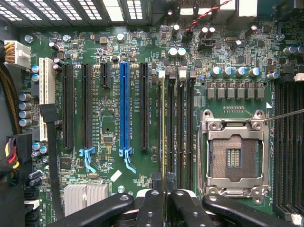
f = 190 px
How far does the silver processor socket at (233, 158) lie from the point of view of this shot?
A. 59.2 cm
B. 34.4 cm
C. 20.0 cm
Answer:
C. 20.0 cm
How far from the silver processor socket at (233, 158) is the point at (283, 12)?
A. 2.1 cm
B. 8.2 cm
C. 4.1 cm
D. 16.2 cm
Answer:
D. 16.2 cm
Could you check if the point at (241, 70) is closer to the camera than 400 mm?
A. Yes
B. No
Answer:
A. Yes
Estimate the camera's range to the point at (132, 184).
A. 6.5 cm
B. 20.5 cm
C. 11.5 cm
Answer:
B. 20.5 cm
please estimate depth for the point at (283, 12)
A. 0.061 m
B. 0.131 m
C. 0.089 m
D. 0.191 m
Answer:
D. 0.191 m
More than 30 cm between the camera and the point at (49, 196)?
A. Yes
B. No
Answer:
B. No
